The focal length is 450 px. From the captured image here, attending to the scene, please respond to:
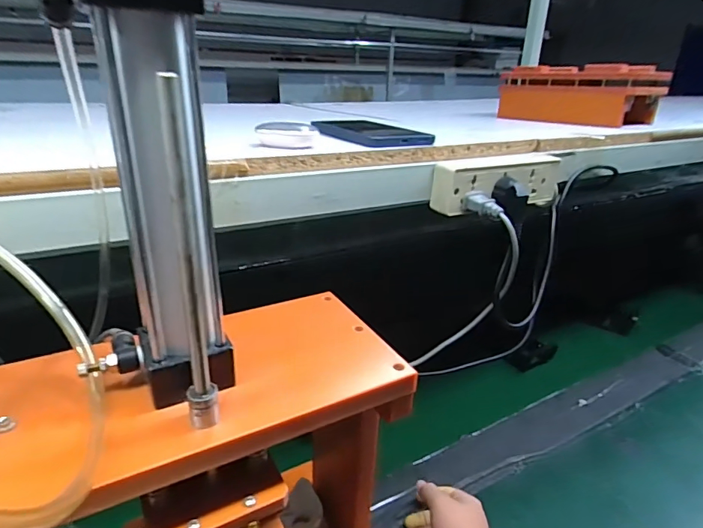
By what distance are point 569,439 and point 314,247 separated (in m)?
1.01

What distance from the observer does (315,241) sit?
1.54 m

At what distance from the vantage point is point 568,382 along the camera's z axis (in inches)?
33.74

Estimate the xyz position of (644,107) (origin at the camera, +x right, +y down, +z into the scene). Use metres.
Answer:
(0.484, -0.258, 0.744)

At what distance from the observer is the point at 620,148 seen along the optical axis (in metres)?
0.61

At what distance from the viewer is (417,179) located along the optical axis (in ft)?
1.55

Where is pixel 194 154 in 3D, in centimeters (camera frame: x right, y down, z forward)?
(-7.4, -5.1, 21.1)

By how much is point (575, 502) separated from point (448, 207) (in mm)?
467

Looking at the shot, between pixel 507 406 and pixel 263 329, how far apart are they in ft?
2.36

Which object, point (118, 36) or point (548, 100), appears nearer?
point (118, 36)

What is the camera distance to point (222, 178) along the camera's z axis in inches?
14.35

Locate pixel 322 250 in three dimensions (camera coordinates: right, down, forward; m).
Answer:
(-0.101, -0.046, 1.573)

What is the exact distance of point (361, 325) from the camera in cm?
32.7

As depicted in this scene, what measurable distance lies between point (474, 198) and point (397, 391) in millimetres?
258

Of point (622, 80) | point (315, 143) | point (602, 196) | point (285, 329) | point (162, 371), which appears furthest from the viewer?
point (602, 196)

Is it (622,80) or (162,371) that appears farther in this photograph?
(622,80)

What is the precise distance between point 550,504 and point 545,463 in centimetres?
6.4

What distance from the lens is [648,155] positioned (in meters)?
0.66

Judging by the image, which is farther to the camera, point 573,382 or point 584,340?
point 584,340

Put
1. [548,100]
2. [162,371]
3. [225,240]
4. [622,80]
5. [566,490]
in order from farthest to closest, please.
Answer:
[225,240], [548,100], [622,80], [566,490], [162,371]

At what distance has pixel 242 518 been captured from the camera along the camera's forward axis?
0.802 ft

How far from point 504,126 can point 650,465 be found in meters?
0.63

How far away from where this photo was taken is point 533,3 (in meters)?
1.57
